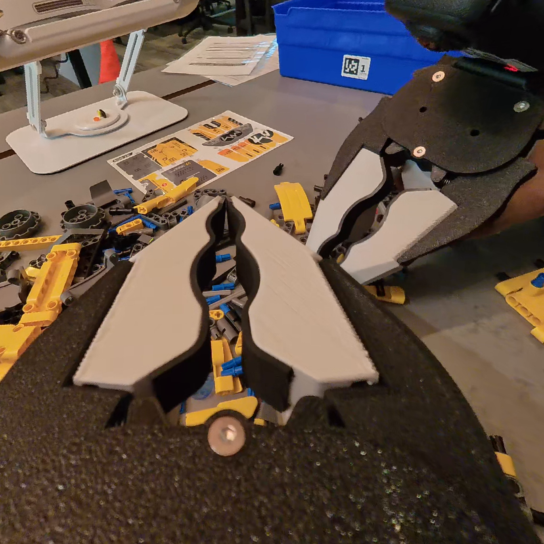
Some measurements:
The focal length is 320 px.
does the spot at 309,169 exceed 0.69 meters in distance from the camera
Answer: nope
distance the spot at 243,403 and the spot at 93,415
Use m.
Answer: 0.130
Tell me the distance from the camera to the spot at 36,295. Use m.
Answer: 0.207
